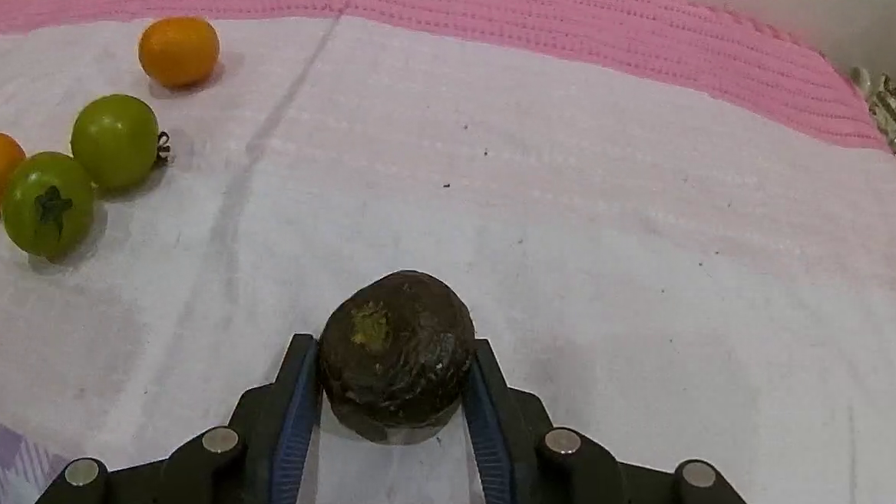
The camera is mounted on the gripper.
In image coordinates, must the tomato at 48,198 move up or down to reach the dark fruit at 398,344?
down
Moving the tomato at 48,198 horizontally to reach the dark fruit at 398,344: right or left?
right
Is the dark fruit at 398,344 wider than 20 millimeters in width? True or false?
true
